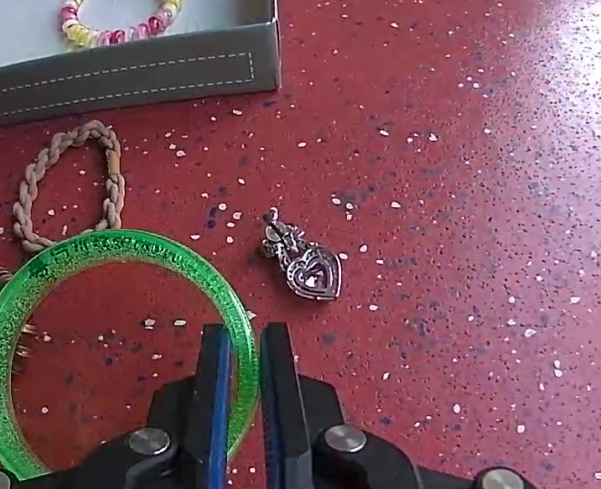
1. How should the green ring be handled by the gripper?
Grip its rim gently, without squeezing hard.
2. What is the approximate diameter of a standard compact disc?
A standard compact disc is approximately 12 centimetres in diameter.
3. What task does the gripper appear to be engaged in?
Picking up or sorting jewellery.
4. Is the spot at (547, 133) farther from the camera than the shiny metal heart pendant at (309, 267), or is it the other way around?
the spot at (547, 133)
5. What's the distance from my viewpoint to the spot at (122, 328) (cm)?
16.4 cm
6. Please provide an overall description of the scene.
A dark two-jawed gripper is positioned above a red speckled surface, with a glittery green ring at its jaws. A silver-coloured heart pendant and a braided brown loop lie nearby. At the upper left, a grey box with a dashed line along its side holds a string of pink and yellow beads.
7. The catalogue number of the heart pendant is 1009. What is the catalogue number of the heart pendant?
1009.
8. Find the real distance, not the image one, between the shiny metal heart pendant at (309, 267) and the spot at (501, 33). Give it in cm.
15.9 cm
